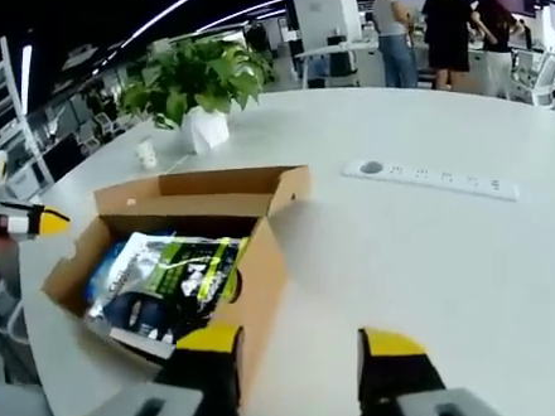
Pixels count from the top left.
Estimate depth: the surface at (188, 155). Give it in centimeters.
Roughly 69.9 cm.
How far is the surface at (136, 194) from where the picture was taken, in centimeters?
Looks like 42.5 cm.
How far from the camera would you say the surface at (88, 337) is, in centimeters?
Looks like 26.7 cm.
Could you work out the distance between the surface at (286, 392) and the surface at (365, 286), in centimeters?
Estimated: 13.0 cm.
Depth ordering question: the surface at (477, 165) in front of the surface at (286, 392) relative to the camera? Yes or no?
No
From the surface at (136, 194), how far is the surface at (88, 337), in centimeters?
It comes to 25.5 cm.
